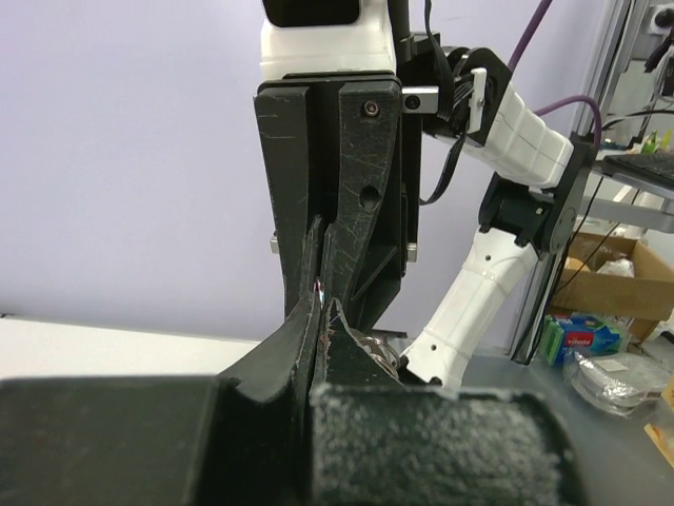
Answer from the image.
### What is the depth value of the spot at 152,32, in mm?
It's 609 mm away.

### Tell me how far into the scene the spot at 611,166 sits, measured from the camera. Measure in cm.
Its depth is about 50.4 cm.

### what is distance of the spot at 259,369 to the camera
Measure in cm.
Around 8.2 cm.

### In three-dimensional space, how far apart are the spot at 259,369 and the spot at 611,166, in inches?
My estimate is 22.3 in.

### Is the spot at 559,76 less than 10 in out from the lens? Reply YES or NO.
NO

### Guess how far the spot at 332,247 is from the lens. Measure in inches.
Maybe 6.6 in.

